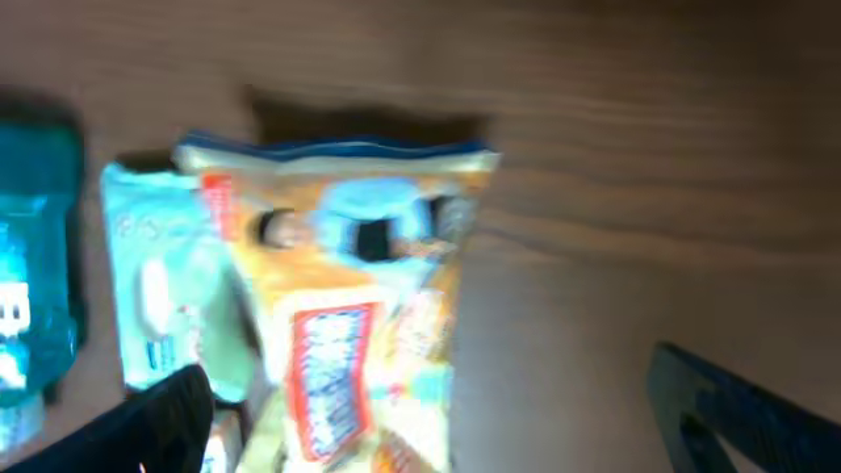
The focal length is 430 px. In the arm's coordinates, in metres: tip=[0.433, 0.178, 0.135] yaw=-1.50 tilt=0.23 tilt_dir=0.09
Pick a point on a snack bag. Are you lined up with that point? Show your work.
Snack bag: at (179, 322)
Going straight down, the gripper lands at: (418, 274)
Gap right in the image: about -0.120 m
Gap up in the image: about -0.033 m
Image right, in the arm's axes = (cos(yaw), sin(yaw)) = (cos(-1.50), sin(-1.50)) = (0.071, -0.997)
Image up, in the arm's axes = (-sin(yaw), cos(yaw)) = (0.997, 0.071)
Move = gap right * image right + gap up * image up = -0.120 * (0.071, -0.997) + (-0.033) * (0.997, 0.071) = (-0.041, 0.117) m
Target = tip + move = (0.433, 0.178) + (-0.041, 0.117) = (0.392, 0.295) m
Length of the move = sqrt((-0.041)^2 + 0.117^2) = 0.124 m
Lined up (within 0.02 m)? 0.124 >= 0.02, so no
